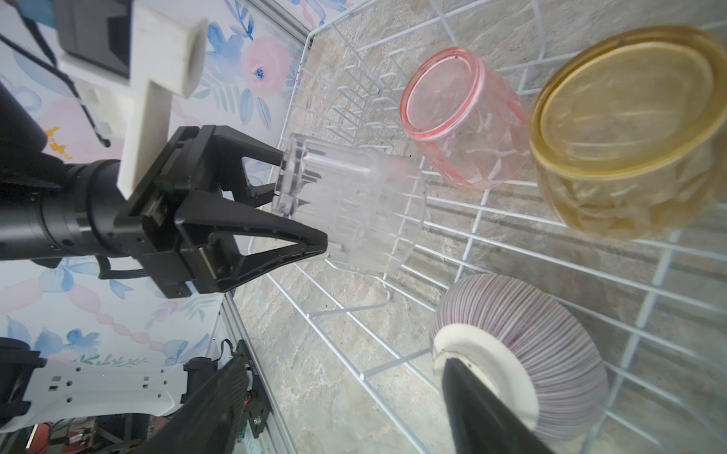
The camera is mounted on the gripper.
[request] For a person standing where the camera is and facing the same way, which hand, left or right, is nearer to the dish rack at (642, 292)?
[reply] Right
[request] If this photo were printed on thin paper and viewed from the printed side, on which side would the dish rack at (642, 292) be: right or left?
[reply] Right
